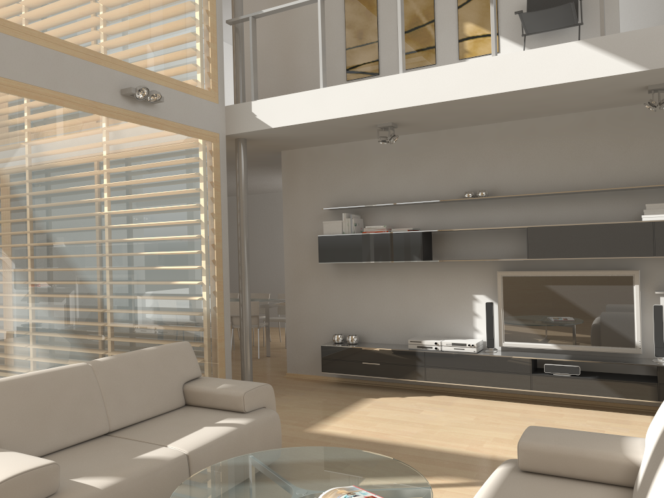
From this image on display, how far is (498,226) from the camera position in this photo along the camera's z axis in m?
5.67

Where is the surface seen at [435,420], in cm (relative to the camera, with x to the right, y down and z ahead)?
(89, 147, 494)

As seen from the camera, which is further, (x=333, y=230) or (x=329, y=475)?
(x=333, y=230)

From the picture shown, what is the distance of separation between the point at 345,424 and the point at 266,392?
47.1 inches

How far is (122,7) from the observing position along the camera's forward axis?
4769mm

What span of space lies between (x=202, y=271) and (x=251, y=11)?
11.5ft

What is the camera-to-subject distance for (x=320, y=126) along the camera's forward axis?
5600 millimetres

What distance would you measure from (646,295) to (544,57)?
2.29 m

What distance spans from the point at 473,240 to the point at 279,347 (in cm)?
429

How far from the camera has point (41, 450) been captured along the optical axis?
3013 mm

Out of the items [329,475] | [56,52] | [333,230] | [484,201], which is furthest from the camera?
[333,230]

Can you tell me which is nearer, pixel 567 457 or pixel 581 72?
pixel 567 457

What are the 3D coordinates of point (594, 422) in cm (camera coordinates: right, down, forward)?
(218, 144, 477)

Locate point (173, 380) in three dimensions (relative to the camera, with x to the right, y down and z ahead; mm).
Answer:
(-1083, 897, 3928)

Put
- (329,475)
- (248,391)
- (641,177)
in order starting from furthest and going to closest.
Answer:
(641,177) > (248,391) > (329,475)

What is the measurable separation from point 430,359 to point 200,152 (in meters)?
3.03

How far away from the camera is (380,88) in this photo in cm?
507

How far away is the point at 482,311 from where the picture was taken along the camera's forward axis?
18.9 feet

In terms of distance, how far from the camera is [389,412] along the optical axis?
522 centimetres

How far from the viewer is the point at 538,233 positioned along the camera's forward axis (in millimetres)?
5207

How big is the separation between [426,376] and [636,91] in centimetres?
315

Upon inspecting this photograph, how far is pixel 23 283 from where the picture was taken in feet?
13.0

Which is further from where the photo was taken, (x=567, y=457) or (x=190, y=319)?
(x=190, y=319)
